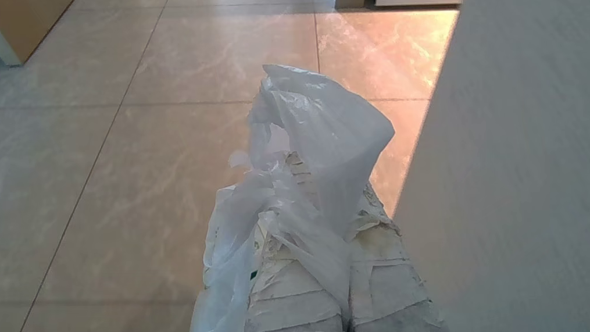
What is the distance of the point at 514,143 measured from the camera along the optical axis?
0.223m

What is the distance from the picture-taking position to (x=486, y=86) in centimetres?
25.8

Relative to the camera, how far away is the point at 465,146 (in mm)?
291

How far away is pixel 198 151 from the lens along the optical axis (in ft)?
3.284

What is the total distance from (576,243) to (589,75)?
2.96 inches

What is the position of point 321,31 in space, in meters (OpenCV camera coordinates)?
(0.093, -0.493, 1.393)

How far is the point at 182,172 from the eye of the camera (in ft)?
3.121

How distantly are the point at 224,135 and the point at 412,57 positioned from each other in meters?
0.693

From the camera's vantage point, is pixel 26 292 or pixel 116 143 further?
pixel 116 143

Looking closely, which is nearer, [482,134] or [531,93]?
[531,93]

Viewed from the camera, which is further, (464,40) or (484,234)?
(464,40)

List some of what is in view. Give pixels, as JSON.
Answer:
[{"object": "crinkly white trash bag", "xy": [318, 143]}]

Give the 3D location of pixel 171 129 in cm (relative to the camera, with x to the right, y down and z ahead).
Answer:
(-35.1, -10.3, 105.8)

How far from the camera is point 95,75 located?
1.236 meters

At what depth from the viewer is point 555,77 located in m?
0.187

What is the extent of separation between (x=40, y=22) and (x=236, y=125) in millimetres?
916

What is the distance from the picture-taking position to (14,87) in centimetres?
119.9

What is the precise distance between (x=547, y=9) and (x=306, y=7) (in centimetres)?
142.9
